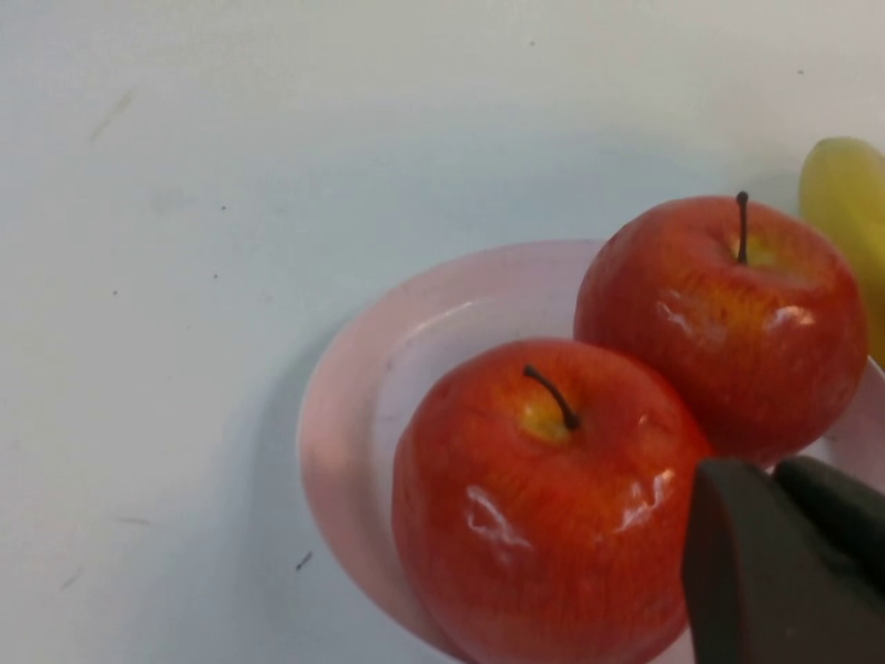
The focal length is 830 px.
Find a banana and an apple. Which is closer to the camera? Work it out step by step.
Banana: pixel (844, 169), depth ≈ 32.7 cm
Apple: pixel (726, 293), depth ≈ 21.1 cm
Compare the depths: 21.1 < 32.7
Closer: apple
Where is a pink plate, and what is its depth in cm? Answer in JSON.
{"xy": [480, 300], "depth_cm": 32.0}
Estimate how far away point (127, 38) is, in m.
0.533
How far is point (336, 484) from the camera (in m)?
0.255
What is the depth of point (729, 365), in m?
0.207
